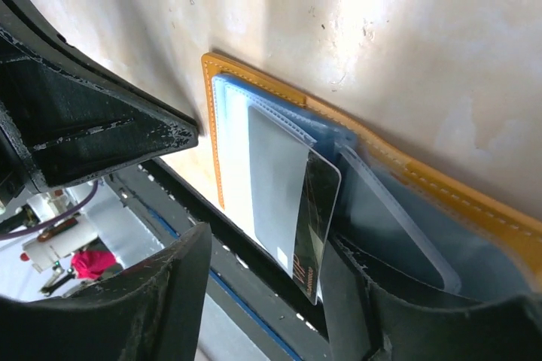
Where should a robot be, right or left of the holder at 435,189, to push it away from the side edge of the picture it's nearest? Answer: right
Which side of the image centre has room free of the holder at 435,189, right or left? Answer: left
